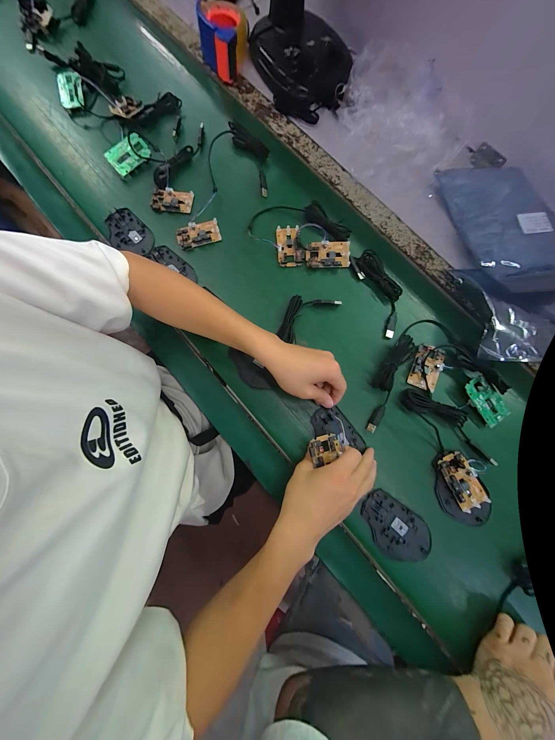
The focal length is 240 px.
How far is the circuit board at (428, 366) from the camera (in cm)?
40.2
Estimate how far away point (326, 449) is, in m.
0.33
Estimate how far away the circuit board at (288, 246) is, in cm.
44.6
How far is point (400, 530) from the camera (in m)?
0.35
